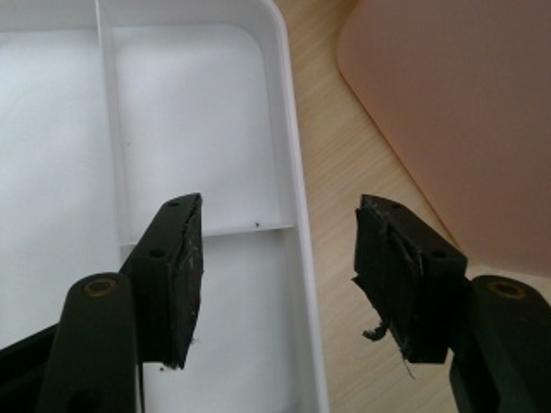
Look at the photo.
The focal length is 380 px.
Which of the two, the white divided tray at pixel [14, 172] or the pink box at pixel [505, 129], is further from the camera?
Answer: white divided tray
